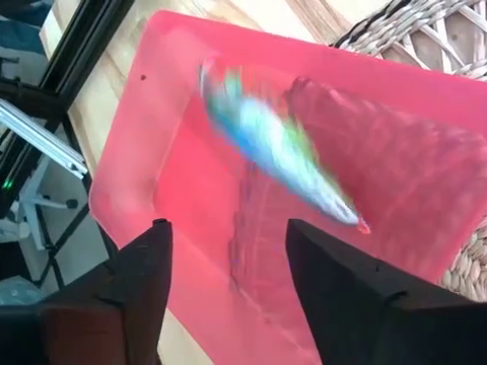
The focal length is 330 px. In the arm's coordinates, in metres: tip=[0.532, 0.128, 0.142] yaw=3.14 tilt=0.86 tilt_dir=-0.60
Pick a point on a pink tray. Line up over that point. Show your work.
Pink tray: at (420, 132)
Going straight down, the gripper lands at: (371, 222)
Error right in the picture: about 0.029 m
Error up in the picture: about 0.053 m
Picture right, in the arm's axes = (cos(yaw), sin(yaw)) = (cos(3.14), sin(3.14)) = (-1.000, 0.002)
Picture up, in the arm's axes = (-sin(yaw), cos(yaw)) = (-0.002, -1.000)
Move = error right * picture right + error up * picture up = 0.029 * (-1.000, 0.002) + 0.053 * (-0.002, -1.000) = (-0.029, -0.053) m
Target = tip + move = (0.532, 0.128) + (-0.029, -0.053) = (0.503, 0.075) m
Distance to move = sqrt((-0.029)^2 + (-0.053)^2) = 0.060 m
Already lined up (within 0.02 m)? 0.060 >= 0.02, so no
